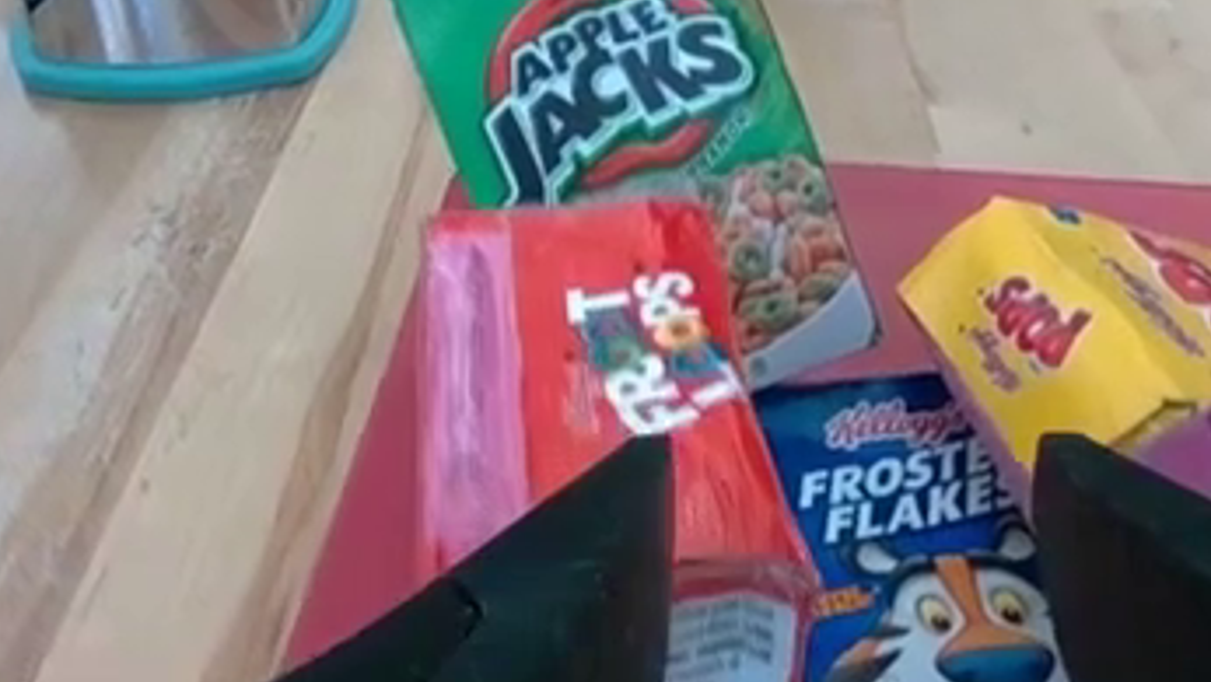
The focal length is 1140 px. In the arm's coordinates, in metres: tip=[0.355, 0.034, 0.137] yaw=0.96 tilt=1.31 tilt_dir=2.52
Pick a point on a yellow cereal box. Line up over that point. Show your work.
Yellow cereal box: pixel (1097, 320)
Spot straight below the gripper: (825, 643)
Gap right in the image: about 0.058 m
Gap up in the image: about 0.091 m
Image right, in the arm's axes = (cos(yaw), sin(yaw)) = (cos(0.96), sin(0.96)) = (0.574, 0.819)
Image up, in the arm's axes = (-sin(yaw), cos(yaw)) = (-0.819, 0.574)
Move = gap right * image right + gap up * image up = 0.058 * (0.574, 0.819) + 0.091 * (-0.819, 0.574) = (-0.041, 0.100) m
New position = tip + move = (0.355, 0.034) + (-0.041, 0.100) = (0.314, 0.134) m
Length of the move = sqrt((-0.041)^2 + 0.100^2) = 0.108 m
Already lined up (within 0.02 m)? 0.108 >= 0.02, so no
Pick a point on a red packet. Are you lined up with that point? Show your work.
Red packet: pixel (575, 295)
Spot straight below the gripper: (825, 643)
Gap right in the image: about -0.031 m
Gap up in the image: about 0.041 m
Image right, in the arm's axes = (cos(yaw), sin(yaw)) = (cos(0.96), sin(0.96)) = (0.574, 0.819)
Image up, in the arm's axes = (-sin(yaw), cos(yaw)) = (-0.819, 0.574)
Move = gap right * image right + gap up * image up = -0.031 * (0.574, 0.819) + 0.041 * (-0.819, 0.574) = (-0.051, -0.002) m
New position = tip + move = (0.355, 0.034) + (-0.051, -0.002) = (0.304, 0.032) m
Length of the move = sqrt((-0.051)^2 + (-0.002)^2) = 0.051 m
Lined up (within 0.02 m)? 0.051 >= 0.02, so no
